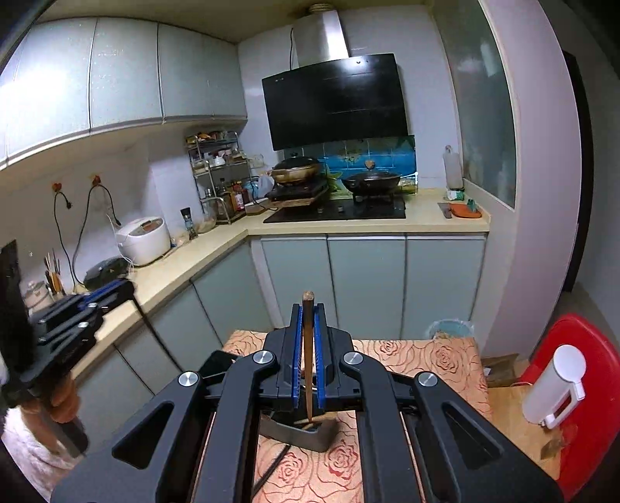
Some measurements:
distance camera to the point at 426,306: 1.085 metres.
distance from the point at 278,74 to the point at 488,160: 1.297 metres.
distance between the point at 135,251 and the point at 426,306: 1.473 metres.
